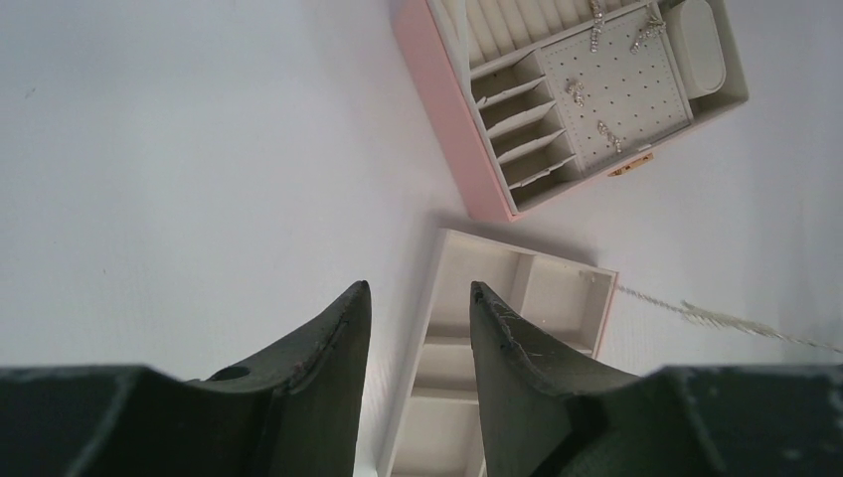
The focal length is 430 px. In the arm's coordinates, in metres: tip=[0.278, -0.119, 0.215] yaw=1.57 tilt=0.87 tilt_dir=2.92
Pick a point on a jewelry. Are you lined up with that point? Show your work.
Jewelry: at (604, 131)
Going straight down, the gripper lands at: (356, 251)
Gap right in the picture ≈ 0.175 m
Gap up in the picture ≈ 0.090 m
Picture right, in the arm's axes = (cos(yaw), sin(yaw)) = (cos(1.57), sin(1.57)) = (0.001, 1.000)
Picture up, in the arm's axes = (-sin(yaw), cos(yaw)) = (-1.000, 0.001)
Move = gap right · picture right + gap up · picture up = 0.175 · (0.001, 1.000) + 0.090 · (-1.000, 0.001) = (-0.090, 0.175) m
Target = tip + move = (0.278, -0.119) + (-0.090, 0.175) = (0.188, 0.056) m
Length of the move = √((-0.090)² + 0.175²) = 0.197 m
Lined up (within 0.02 m)? 0.197 ≥ 0.02, so no
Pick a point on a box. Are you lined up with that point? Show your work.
Box: at (496, 72)
Going straight down, the gripper lands at: (356, 251)
Gap right in the picture ≈ 0.092 m
Gap up in the picture ≈ 0.130 m
Picture right, in the arm's axes = (cos(yaw), sin(yaw)) = (cos(1.57), sin(1.57)) = (0.001, 1.000)
Picture up, in the arm's axes = (-sin(yaw), cos(yaw)) = (-1.000, 0.001)
Move = gap right · picture right + gap up · picture up = 0.092 · (0.001, 1.000) + 0.130 · (-1.000, 0.001) = (-0.130, 0.092) m
Target = tip + move = (0.278, -0.119) + (-0.130, 0.092) = (0.148, -0.027) m
Length of the move = √((-0.130)² + 0.092²) = 0.159 m
Lined up (within 0.02 m)? 0.159 ≥ 0.02, so no
